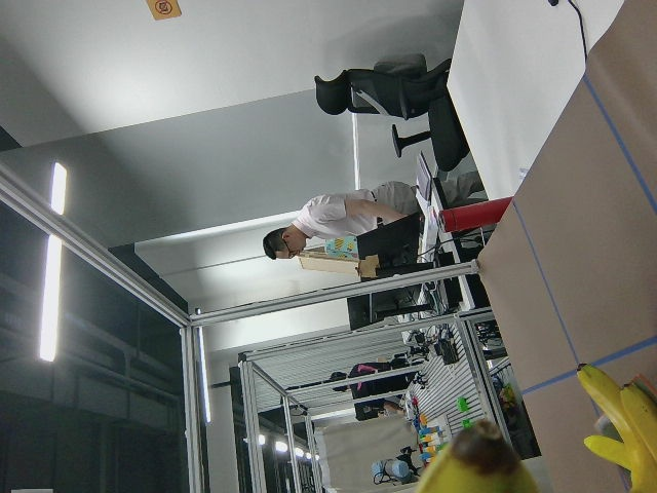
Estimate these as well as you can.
(1) Tell me the distance between the spot at pixel (506, 195) and the spot at pixel (155, 304). Give it in centimeters. Answer in JSON.
Solution: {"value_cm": 104}
(2) Which one is farther, camera-wise: the spot at pixel (506, 195) or the spot at pixel (552, 467)? Answer in JSON.
Solution: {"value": "spot at pixel (506, 195)"}
(3) The spot at pixel (492, 83) from the spot at pixel (391, 249), distance? Give it in centimeters. Answer in JSON.
Solution: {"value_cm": 109}
(4) Could you check which is nearer to the camera, the spot at pixel (644, 190) or the spot at pixel (492, 83)? Answer in JSON.
Solution: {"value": "spot at pixel (644, 190)"}
